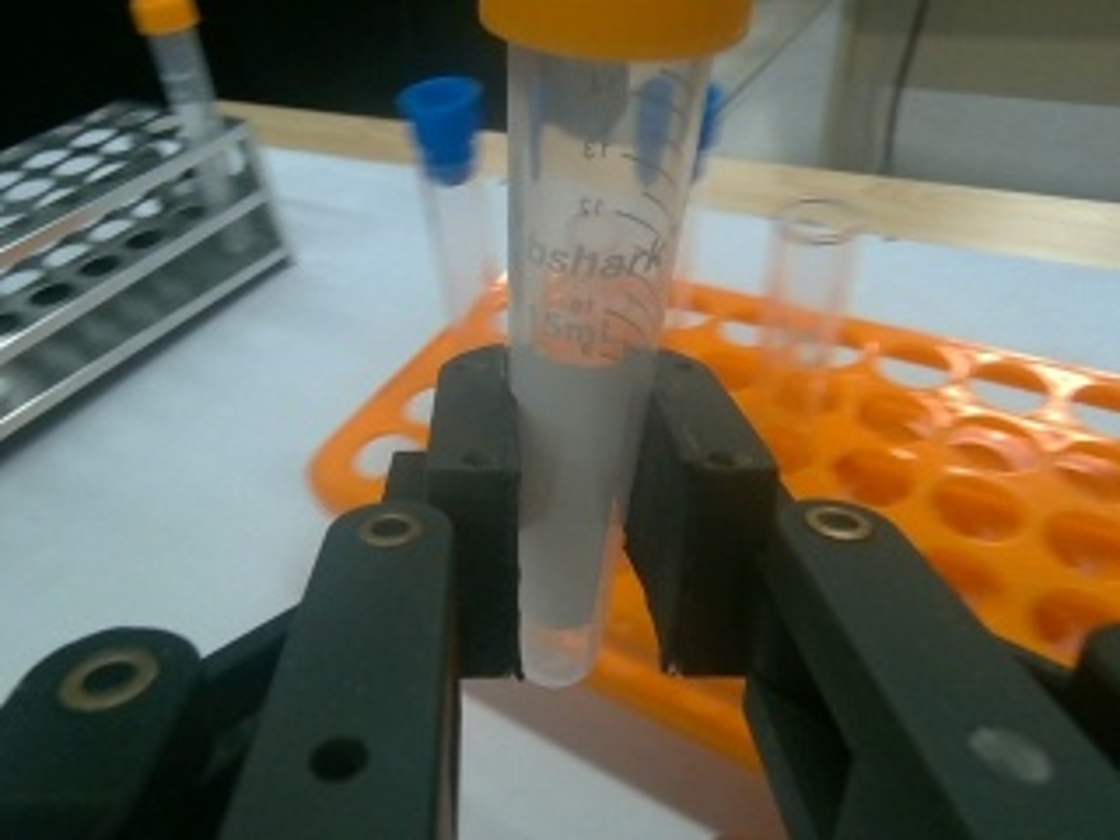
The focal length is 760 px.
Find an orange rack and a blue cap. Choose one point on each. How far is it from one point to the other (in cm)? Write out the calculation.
Orange rack: at (1058, 474), depth ≈ 17.4 cm
Blue cap: at (439, 103), depth ≈ 16.8 cm
Offset in the image plane ≈ 16.5 cm
Depth offset = 17.4 - 16.8 = 0.6 cm
Straight-line distance = √(offset in the image plane² + depth offset²) = √(16.5² + 0.6²) = 16.5 cm
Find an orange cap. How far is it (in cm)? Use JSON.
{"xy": [670, 36], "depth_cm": 5.8}
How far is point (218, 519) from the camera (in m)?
0.26
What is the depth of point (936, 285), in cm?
30.9
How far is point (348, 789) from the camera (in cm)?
4.6
